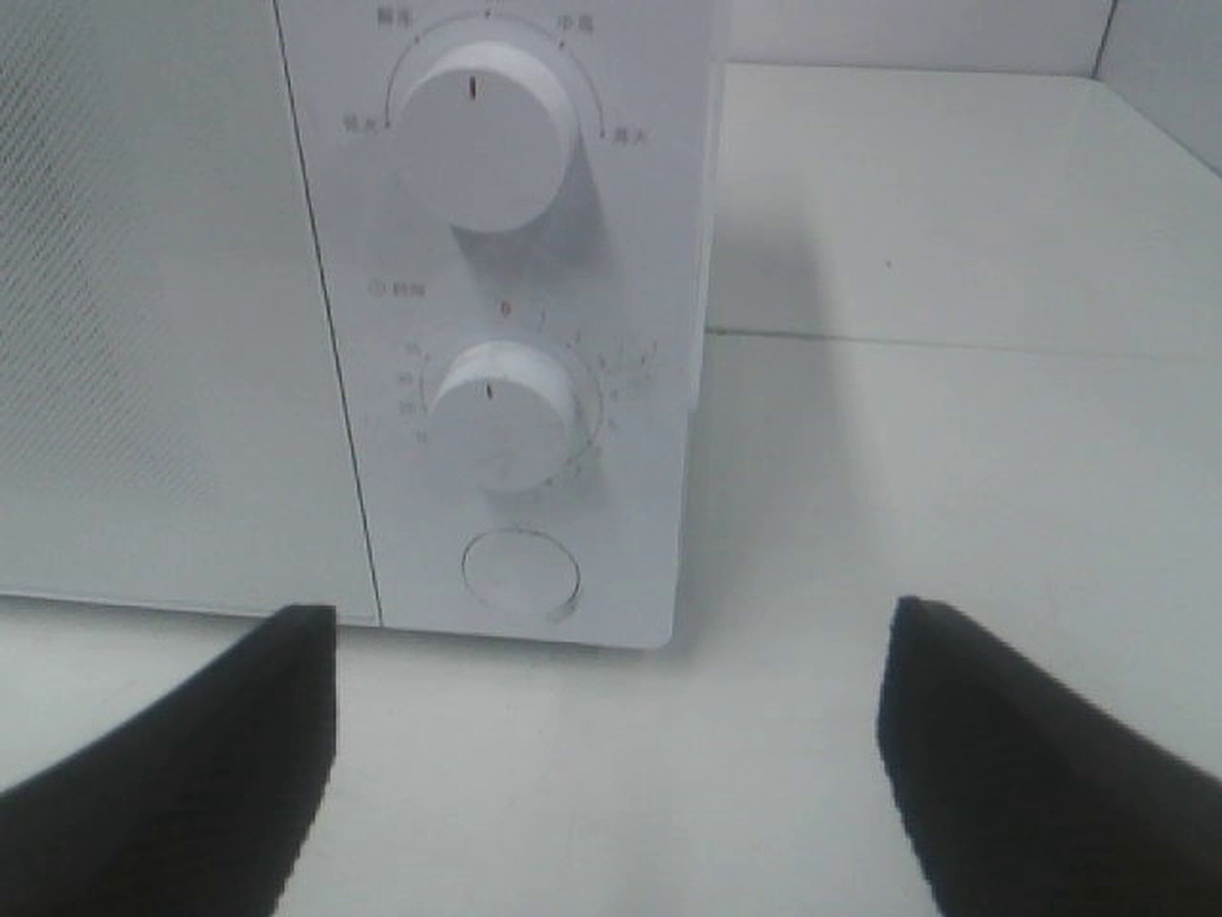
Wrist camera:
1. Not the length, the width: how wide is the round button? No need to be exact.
4 cm
